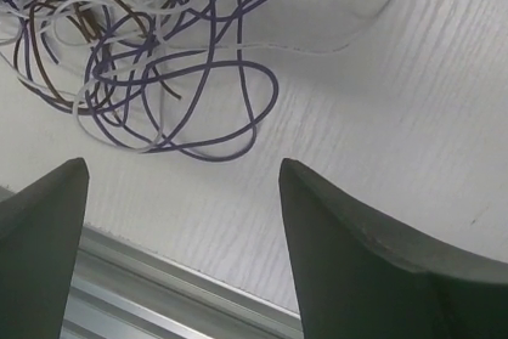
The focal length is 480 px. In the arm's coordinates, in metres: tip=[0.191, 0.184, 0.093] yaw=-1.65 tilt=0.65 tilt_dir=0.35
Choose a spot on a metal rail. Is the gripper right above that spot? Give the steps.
Metal rail: pixel (158, 309)
Spot straight below the gripper: (234, 107)
Error right in the image: about -0.044 m
Error up in the image: about -0.132 m
Image right, in the arm's axes = (cos(yaw), sin(yaw)) = (cos(-1.65), sin(-1.65)) = (-0.079, -0.997)
Image up, in the arm's axes = (-sin(yaw), cos(yaw)) = (0.997, -0.079)
Move = error right * image right + error up * image up = -0.044 * (-0.079, -0.997) + (-0.132) * (0.997, -0.079) = (-0.128, 0.054) m
Target = tip + move = (0.191, 0.184) + (-0.128, 0.054) = (0.063, 0.238) m
Length of the move = sqrt((-0.128)^2 + 0.054^2) = 0.139 m
Lined up (within 0.02 m)? 0.139 >= 0.02, so no
